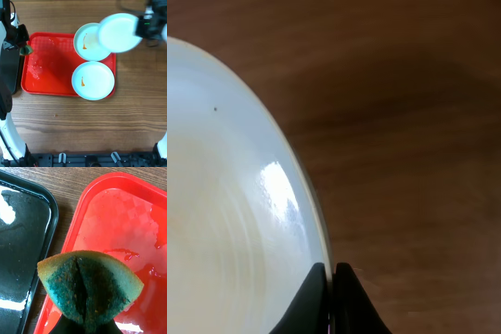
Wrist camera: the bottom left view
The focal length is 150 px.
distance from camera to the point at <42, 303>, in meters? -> 0.203 meters or so.
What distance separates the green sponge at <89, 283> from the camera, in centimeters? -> Around 7.1 centimeters.
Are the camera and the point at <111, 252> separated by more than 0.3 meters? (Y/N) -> N.
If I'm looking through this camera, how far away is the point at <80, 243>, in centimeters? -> 19.1 centimeters.
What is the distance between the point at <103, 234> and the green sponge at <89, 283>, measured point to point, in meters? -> Around 0.129 meters, point to point.
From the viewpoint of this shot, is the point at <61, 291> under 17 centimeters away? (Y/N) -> Y.
